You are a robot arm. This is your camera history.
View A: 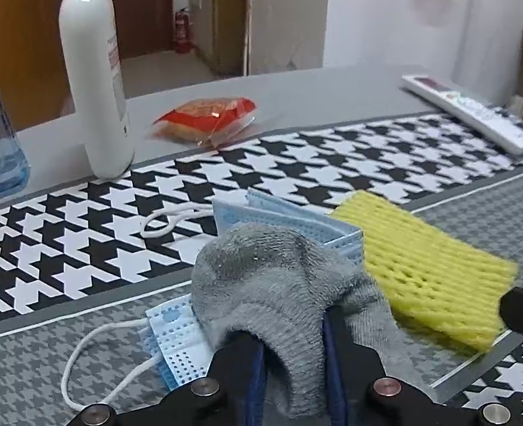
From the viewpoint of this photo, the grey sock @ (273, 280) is 11.4cm away.
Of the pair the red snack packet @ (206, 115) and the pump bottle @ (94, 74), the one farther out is the red snack packet.
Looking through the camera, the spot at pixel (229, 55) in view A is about 258.8cm away.
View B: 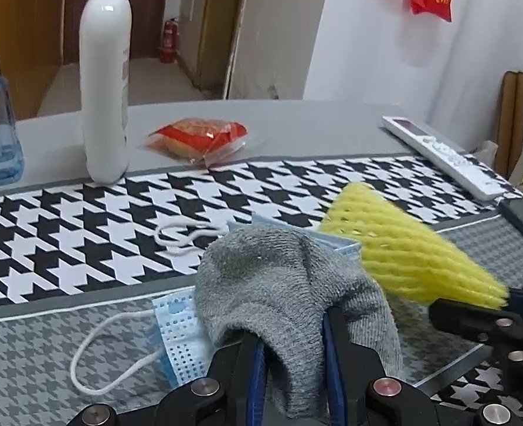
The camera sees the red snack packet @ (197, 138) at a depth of 30.9cm.
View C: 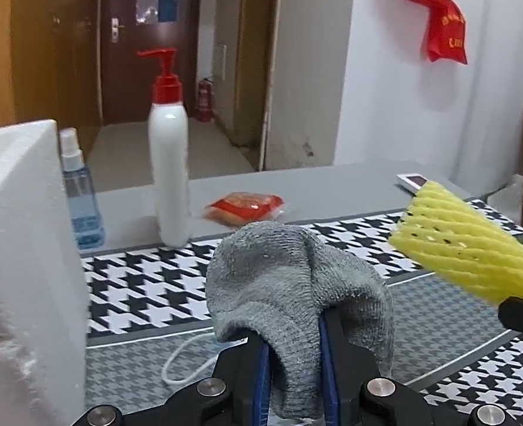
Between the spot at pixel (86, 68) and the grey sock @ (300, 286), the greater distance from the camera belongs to the spot at pixel (86, 68).
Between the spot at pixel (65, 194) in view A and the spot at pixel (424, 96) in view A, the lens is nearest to the spot at pixel (65, 194) in view A.
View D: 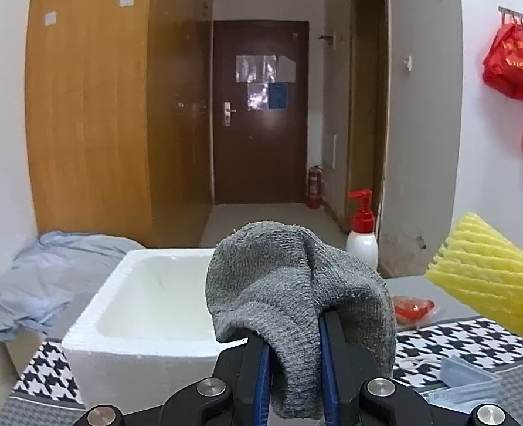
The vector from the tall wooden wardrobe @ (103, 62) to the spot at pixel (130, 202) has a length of 59.2cm.
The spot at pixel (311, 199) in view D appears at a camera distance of 386.2cm.
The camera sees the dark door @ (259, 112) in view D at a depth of 381.7cm.
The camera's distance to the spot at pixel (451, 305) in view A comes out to 15.2cm.
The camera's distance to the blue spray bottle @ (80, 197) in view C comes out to 34.9cm.
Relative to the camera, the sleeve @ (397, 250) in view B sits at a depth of 18.2cm.
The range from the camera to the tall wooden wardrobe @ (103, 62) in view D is 127.0cm.
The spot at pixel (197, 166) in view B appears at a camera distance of 31.3cm.
